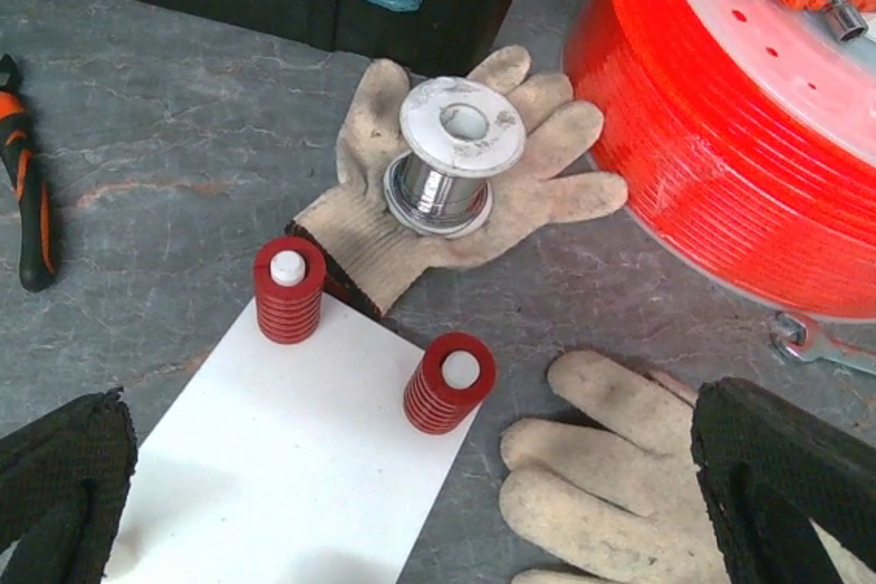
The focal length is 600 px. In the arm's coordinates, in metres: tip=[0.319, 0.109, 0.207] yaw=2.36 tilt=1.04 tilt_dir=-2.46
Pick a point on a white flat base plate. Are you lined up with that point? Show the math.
White flat base plate: pixel (287, 477)
Where the gripper would land, going straight down: (322, 520)
Error right in the picture ≈ -0.016 m
Error up in the picture ≈ 0.016 m
Picture right, in the arm's axes = (cos(yaw), sin(yaw)) = (cos(2.36), sin(2.36)) = (-0.710, 0.704)
Picture up, in the arm's axes = (-sin(yaw), cos(yaw)) = (-0.704, -0.710)
Move = error right · picture right + error up · picture up = -0.016 · (-0.710, 0.704) + 0.016 · (-0.704, -0.710) = (0.000, -0.023) m
Goal = tip + move = (0.319, 0.109) + (0.000, -0.023) = (0.319, 0.086) m
Length of the move = √(0.000² + (-0.023)²) = 0.023 m
Lined up (within 0.02 m)? 0.023 ≥ 0.02, so no
